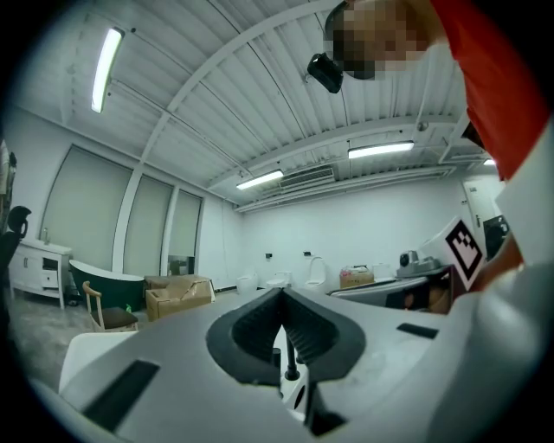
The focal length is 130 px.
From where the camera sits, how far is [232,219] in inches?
162.10

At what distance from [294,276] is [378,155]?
3437mm

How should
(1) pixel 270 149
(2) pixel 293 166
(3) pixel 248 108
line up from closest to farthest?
(3) pixel 248 108 < (1) pixel 270 149 < (2) pixel 293 166

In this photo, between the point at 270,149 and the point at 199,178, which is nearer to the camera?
the point at 270,149

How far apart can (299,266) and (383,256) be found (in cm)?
202.0

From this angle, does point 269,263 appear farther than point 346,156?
Yes

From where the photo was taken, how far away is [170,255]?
8.065 ft

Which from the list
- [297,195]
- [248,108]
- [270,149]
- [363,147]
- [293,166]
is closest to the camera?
[248,108]

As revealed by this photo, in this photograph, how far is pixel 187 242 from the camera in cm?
288.3

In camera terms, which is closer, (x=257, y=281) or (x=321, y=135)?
(x=321, y=135)

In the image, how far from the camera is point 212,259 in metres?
3.25

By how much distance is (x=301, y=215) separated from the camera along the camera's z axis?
3.56 m

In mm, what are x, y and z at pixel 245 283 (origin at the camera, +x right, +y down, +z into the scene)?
(-854, 1611, 3146)

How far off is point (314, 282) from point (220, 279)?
251.6cm

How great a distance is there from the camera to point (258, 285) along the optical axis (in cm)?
352.4

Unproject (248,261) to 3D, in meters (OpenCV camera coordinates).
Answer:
(-0.948, 1.264, 3.924)

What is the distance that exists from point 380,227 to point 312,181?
76.57 inches

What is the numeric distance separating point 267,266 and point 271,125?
11.009 ft

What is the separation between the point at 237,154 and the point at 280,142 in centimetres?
90.0

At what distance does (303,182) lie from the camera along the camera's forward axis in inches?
117.43

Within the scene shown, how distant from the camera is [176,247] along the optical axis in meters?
2.60

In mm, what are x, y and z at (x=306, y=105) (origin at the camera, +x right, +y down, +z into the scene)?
(397, -1616, 1453)

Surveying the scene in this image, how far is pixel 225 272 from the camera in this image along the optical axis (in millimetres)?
3505
